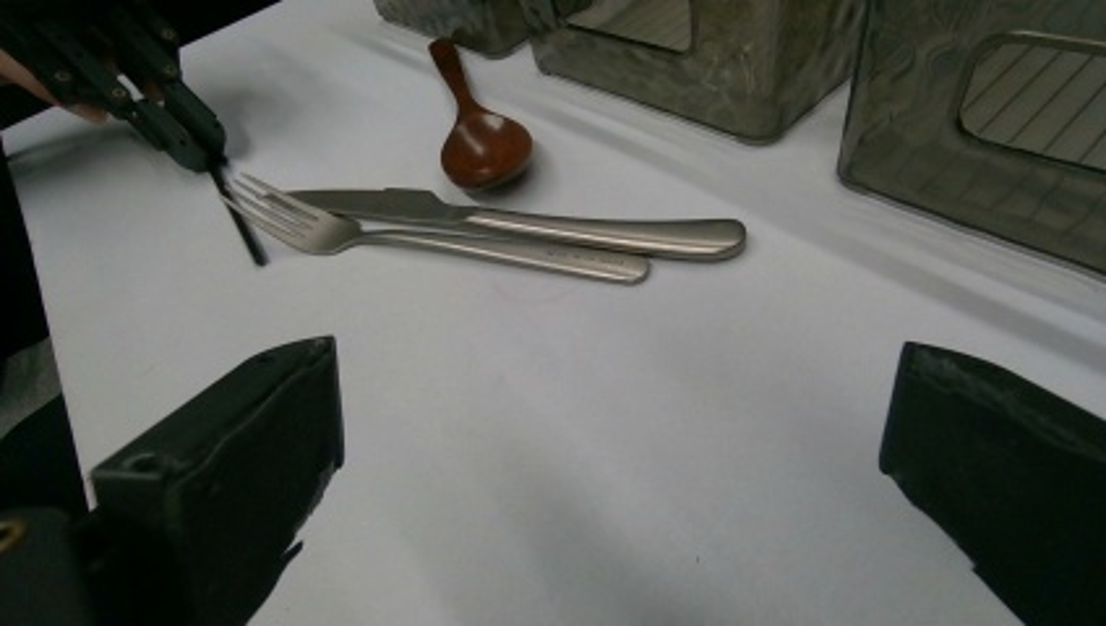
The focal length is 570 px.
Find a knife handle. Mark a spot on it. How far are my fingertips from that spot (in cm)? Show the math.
Where the fingertips would meet: at (597, 346), depth ≈ 11.2 cm
Knife handle: at (692, 241), depth ≈ 20.1 cm
Forward = object depth - fingertip depth = 20.1 - 11.2 = 8.9 cm
Right of the fingertips ≈ 4.1 cm
Down from the fingertips ≈ -3.2 cm
Straight-line distance = sqrt(forward^2 + right^2 + down^2) = sqrt(8.9^2 + 4.1^2 + (-3.2)^2) = 10.3 cm
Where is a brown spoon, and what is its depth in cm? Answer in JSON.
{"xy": [489, 144], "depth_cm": 24.2}
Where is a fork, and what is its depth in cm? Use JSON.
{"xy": [316, 230], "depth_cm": 25.5}
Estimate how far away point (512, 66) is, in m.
0.32
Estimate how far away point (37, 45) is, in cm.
27.9
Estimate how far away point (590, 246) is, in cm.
21.4
